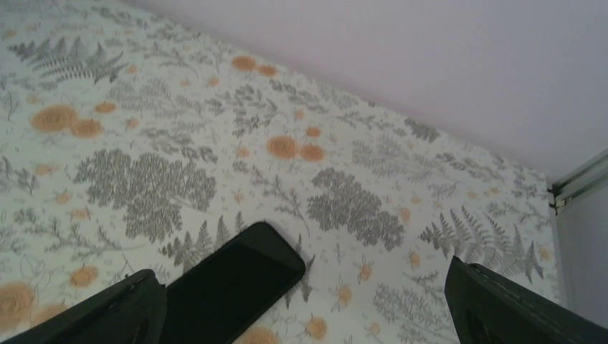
Given the case seen at (229, 287) and the spot at (262, 113), the farther one from the lens is the spot at (262, 113).
The spot at (558, 274) is at a depth of 36.9cm.
The estimated depth of the spot at (493, 282) from the camera is 7.8cm.
From the spot at (171, 228) to the case seen at (229, 287) it is 8.8cm.
The depth at the spot at (363, 70) is 47.2cm.
The spot at (576, 74) and the spot at (171, 228) differ in depth, and the closer of them is the spot at (171, 228).
As the crow flies, the spot at (558, 274) to the spot at (328, 181) is 30.0cm.
